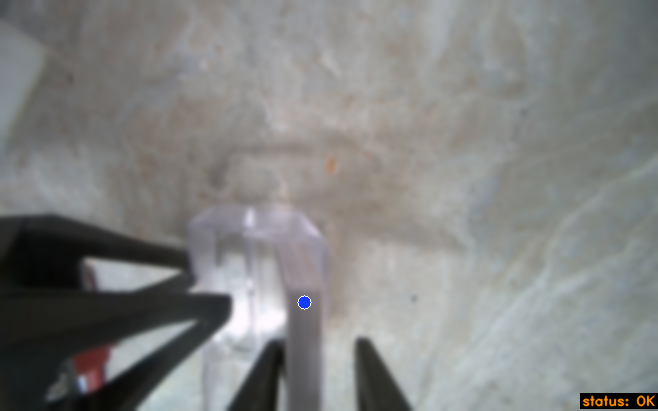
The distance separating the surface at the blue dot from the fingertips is 28 millimeters.
